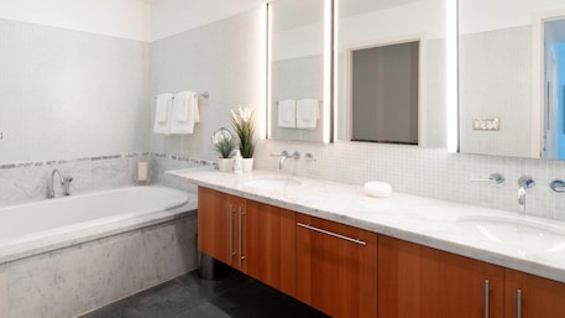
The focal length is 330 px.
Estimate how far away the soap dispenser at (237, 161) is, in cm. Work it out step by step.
Opposite edges: (237, 148), (238, 173)
Physical size ≈ 18.5 cm
Size in pixels = √((238 − 237)² + (173 − 148)²) = 25 px
Depth = focal length × physical size ÷ size in pixels = 330 × 18.5 ÷ 25 = 244.2 cm
